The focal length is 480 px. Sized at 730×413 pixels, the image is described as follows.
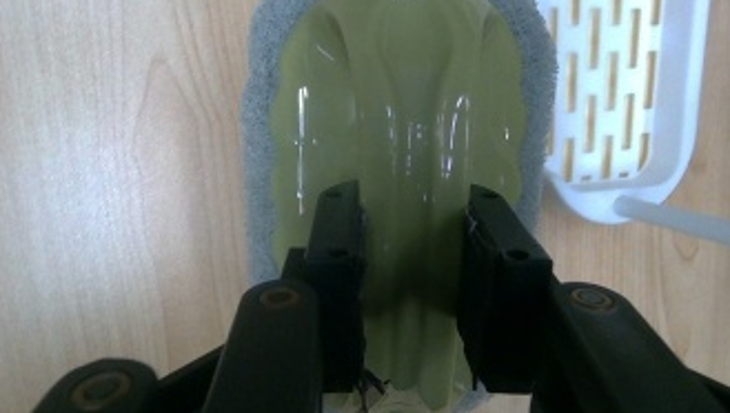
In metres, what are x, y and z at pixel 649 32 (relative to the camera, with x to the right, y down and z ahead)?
(0.111, -0.068, 0.188)

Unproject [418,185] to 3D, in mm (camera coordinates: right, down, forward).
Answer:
(10, -4, 90)

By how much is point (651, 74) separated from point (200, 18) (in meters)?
0.173

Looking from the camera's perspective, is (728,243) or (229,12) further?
(229,12)

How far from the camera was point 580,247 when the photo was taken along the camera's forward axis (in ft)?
0.704

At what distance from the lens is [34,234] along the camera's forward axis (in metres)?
0.163

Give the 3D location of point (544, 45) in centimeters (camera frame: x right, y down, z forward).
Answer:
(4.5, -4.0, 12.1)

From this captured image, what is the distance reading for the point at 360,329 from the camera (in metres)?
0.081

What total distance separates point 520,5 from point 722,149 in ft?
0.543

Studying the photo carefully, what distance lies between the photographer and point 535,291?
0.077 m

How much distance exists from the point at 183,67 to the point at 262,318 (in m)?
0.125

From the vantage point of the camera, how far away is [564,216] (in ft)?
0.687

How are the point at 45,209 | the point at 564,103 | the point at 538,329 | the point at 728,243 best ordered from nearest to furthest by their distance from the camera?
the point at 538,329, the point at 728,243, the point at 45,209, the point at 564,103

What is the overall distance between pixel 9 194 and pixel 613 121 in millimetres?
222

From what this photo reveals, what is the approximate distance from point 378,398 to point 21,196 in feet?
0.462

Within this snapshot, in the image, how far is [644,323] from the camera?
0.067m

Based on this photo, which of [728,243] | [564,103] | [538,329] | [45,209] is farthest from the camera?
[564,103]

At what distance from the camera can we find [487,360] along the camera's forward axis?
3.22 inches

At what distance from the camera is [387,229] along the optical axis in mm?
91

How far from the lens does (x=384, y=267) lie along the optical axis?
0.092m

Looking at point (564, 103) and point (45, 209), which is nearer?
point (45, 209)
